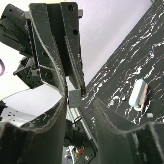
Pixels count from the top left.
(1) I want to know how far the strip at pixel (79, 102) is from the camera. Answer in a sentence.
Solution: The camera sees the strip at pixel (79, 102) at a depth of 13.5 cm.
(2) The strip at pixel (79, 102) width? Answer in a sentence.
Solution: The physical width of the strip at pixel (79, 102) comes out to 1.3 cm.
